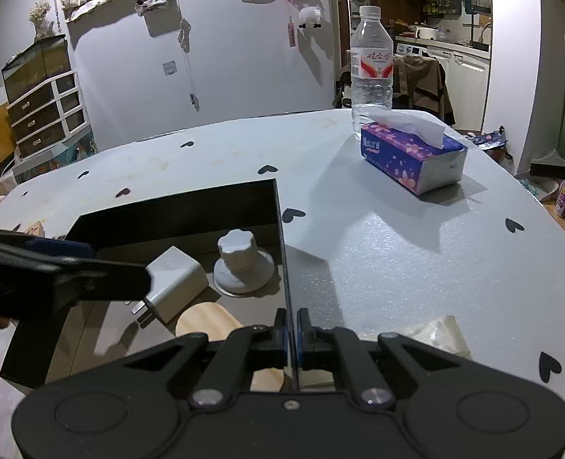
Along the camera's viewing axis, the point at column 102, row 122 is 42.7 inches out.
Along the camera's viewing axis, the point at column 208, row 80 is 40.5 inches out.
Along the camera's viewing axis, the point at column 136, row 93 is 40.6 inches out.
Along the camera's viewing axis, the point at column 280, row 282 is 9.0 inches out.
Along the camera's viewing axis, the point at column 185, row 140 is 21.2 inches out.
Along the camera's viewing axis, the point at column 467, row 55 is 54.4 inches out.
